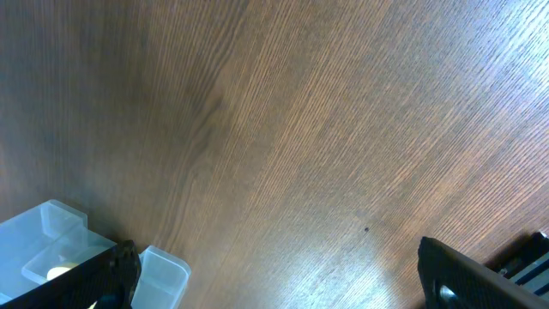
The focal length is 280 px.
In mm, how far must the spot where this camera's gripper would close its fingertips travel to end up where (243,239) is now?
265

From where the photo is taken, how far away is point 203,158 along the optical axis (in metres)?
0.311

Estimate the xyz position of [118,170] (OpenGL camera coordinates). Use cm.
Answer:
(-19.5, -2.2, -35.2)

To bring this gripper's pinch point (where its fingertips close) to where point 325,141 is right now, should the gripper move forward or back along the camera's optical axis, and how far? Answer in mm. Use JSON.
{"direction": "forward", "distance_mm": 172}

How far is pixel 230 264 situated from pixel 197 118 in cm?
20.5

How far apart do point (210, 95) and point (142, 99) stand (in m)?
0.081

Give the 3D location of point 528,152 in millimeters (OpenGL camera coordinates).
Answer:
(211, 1, -227)

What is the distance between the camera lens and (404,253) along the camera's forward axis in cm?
29.7

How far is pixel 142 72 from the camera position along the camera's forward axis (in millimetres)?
285

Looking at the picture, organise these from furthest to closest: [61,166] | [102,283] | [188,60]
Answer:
[61,166]
[188,60]
[102,283]

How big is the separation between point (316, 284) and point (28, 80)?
42.8 cm

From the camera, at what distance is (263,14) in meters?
0.233

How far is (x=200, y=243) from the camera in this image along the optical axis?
1.214 feet

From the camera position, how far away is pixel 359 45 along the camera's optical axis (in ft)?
0.739

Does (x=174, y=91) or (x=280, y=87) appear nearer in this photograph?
(x=280, y=87)

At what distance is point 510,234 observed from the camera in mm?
260

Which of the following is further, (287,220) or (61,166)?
(61,166)

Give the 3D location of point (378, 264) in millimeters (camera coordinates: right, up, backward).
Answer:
(120, -125, -312)

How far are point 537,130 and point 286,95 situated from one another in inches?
8.05

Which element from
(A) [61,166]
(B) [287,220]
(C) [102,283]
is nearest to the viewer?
(C) [102,283]

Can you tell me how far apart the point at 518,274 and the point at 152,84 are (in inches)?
15.96

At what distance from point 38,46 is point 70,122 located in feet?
0.287

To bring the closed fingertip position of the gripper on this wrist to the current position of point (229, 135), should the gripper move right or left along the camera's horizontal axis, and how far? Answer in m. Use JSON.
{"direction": "left", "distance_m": 0.044}

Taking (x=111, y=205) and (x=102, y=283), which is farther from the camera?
(x=111, y=205)

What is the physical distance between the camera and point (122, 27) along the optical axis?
270mm

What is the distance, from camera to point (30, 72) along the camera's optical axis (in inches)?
12.71

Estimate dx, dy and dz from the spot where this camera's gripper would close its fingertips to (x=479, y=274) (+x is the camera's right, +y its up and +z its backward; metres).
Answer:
(0.051, 0.005, 0.027)
